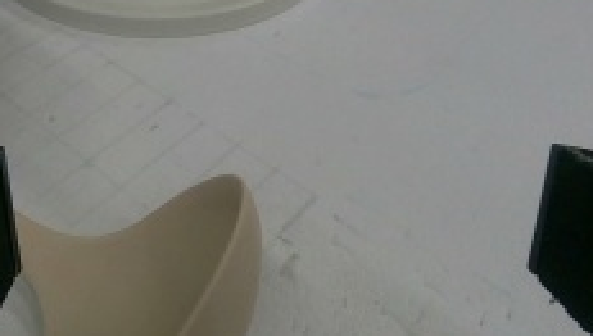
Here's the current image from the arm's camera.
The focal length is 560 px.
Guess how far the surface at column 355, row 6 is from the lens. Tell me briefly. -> 0.305 metres or so.
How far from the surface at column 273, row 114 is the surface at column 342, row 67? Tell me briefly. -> 0.047 metres
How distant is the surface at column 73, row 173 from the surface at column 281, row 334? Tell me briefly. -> That's roughly 0.101 metres.
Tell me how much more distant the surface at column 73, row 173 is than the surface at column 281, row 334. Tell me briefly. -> The surface at column 73, row 173 is 0.028 metres farther back.
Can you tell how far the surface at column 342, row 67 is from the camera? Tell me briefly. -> Its depth is about 0.270 metres.
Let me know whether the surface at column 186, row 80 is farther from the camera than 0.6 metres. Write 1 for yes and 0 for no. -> 0
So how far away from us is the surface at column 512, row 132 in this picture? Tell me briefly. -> 0.256 metres from the camera.
